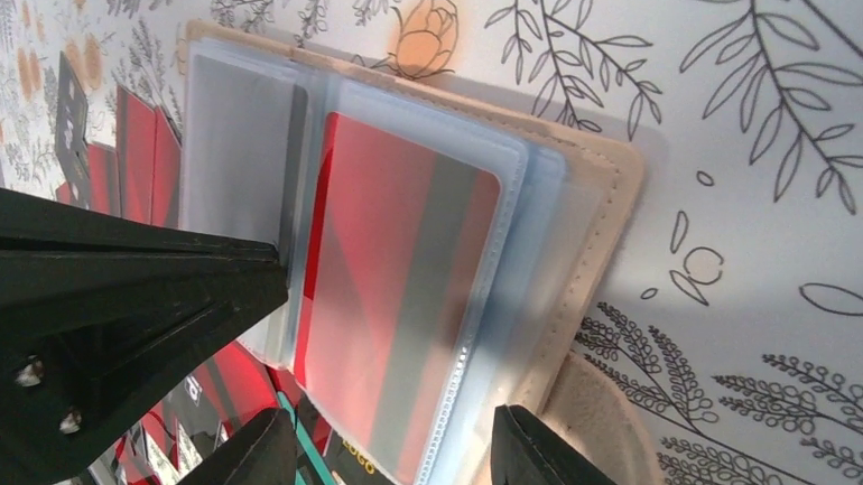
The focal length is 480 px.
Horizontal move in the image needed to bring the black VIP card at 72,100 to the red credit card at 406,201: right.
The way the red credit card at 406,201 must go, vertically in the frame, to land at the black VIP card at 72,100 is up.
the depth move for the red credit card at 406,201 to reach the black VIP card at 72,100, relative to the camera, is farther
